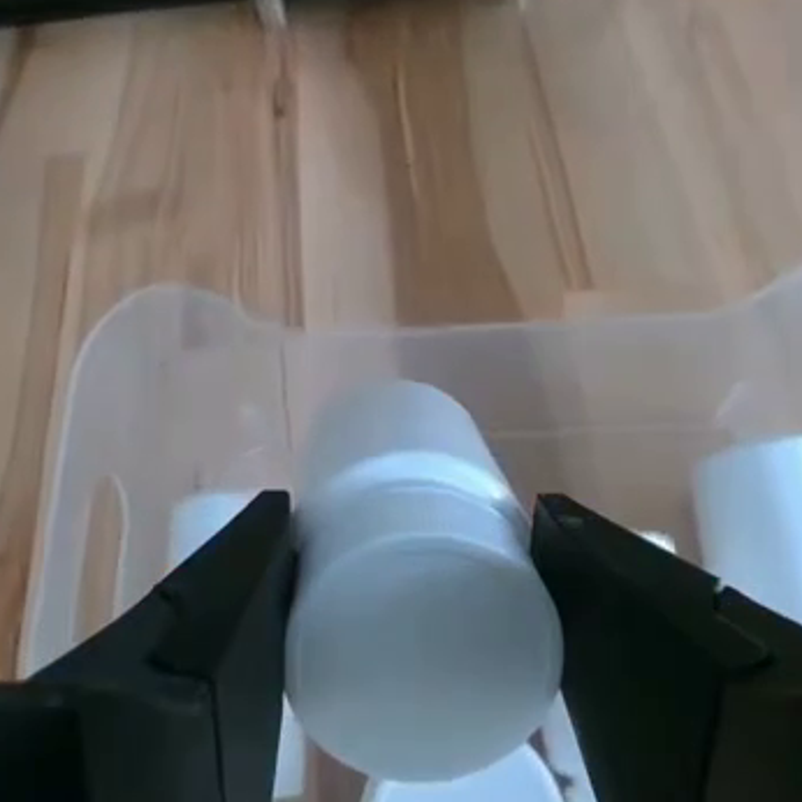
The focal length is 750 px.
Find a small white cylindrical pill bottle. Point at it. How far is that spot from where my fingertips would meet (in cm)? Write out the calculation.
Where the fingertips would meet: pixel (425, 523), depth ≈ 10.9 cm
Small white cylindrical pill bottle: pixel (416, 571), depth ≈ 9.0 cm
Ahead = object depth − fingertip depth = 9.0 − 10.9 = -1.9 cm
Right of the fingertips ≈ -0.3 cm
Down from the fingertips ≈ 0.3 cm
Distance = √(ahead² + right² + down²) = √((-1.9)² + (-0.3)² + 0.3²) = 1.9 cm
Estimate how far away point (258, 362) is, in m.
0.26
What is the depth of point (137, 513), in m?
0.23
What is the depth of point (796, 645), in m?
0.06
